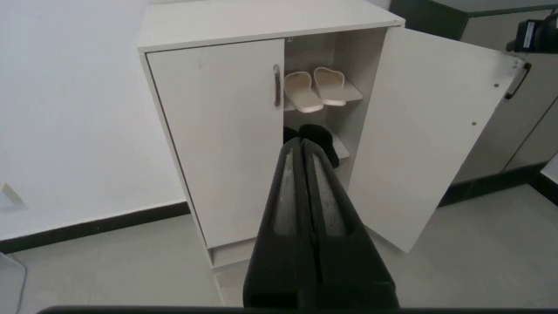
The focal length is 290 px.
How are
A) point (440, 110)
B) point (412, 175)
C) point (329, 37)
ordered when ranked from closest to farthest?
point (440, 110) < point (412, 175) < point (329, 37)

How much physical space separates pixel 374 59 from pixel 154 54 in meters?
0.42

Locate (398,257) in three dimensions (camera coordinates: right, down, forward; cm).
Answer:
(38.4, 30.7, 90.9)

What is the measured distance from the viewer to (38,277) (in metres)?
0.85

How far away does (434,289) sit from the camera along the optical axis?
2.773 feet

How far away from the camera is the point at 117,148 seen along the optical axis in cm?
77.3

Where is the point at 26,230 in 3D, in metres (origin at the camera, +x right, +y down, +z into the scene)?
(-0.758, 0.211, 0.870)

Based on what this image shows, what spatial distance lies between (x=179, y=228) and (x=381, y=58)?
799mm

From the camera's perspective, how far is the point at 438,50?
472 mm

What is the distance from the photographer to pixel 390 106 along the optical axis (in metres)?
0.59

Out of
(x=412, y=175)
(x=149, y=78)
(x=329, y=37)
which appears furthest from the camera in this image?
(x=329, y=37)

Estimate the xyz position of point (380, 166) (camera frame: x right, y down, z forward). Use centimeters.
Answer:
(24.6, 1.2, 68.1)

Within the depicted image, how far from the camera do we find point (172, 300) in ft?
2.63

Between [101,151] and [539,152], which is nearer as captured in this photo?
[101,151]

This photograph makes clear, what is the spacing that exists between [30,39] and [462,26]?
843 mm

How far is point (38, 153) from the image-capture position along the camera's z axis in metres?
0.72

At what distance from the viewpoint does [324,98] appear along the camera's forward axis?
2.045ft

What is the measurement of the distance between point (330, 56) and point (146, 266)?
817 millimetres

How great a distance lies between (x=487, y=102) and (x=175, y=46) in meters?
0.49

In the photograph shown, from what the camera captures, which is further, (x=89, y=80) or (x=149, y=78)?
(x=89, y=80)

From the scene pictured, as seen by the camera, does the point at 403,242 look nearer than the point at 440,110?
No

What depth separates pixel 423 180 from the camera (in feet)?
2.02

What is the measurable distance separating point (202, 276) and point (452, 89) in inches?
31.10
